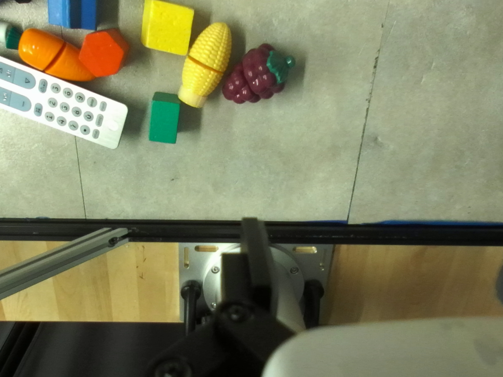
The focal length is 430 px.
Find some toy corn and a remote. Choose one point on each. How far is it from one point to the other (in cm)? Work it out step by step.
Toy corn: at (205, 66), depth ≈ 39.2 cm
Remote: at (9, 86), depth ≈ 41.7 cm
Difference across the image ≈ 18.8 cm
Depth difference = 41.7 − 39.2 = 2.5 cm
Distance = √(difference across the image² + depth difference²) = √(18.8² + 2.5²) = 19.0 cm
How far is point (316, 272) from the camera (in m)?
0.542
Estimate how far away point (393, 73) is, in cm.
43.2
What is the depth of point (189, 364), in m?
0.098
